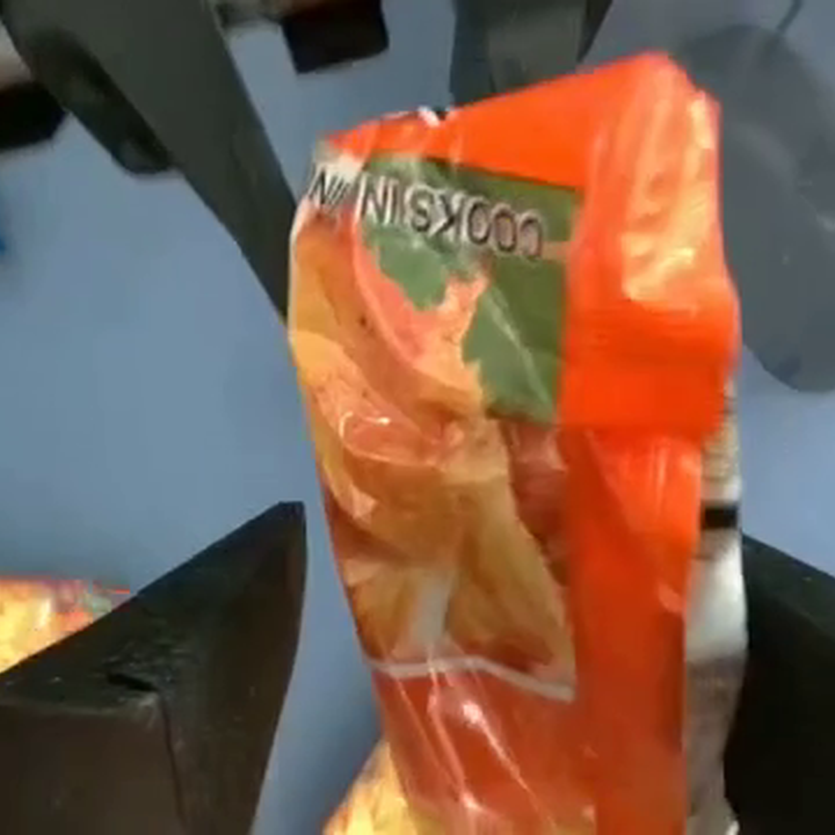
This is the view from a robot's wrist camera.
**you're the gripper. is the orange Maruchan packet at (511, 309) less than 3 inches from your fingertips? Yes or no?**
Yes

